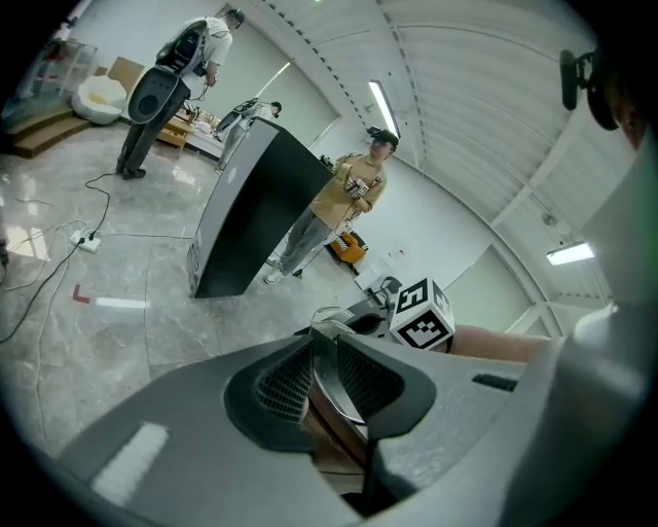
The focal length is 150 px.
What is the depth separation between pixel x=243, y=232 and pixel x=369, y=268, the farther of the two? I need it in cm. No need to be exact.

248 cm

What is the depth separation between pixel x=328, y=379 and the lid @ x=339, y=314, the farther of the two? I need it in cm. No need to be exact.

20 cm

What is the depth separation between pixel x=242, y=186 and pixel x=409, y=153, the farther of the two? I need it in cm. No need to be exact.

248 cm

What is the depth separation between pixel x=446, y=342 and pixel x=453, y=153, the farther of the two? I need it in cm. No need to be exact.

174 cm

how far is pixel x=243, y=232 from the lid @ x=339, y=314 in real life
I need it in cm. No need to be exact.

58 cm

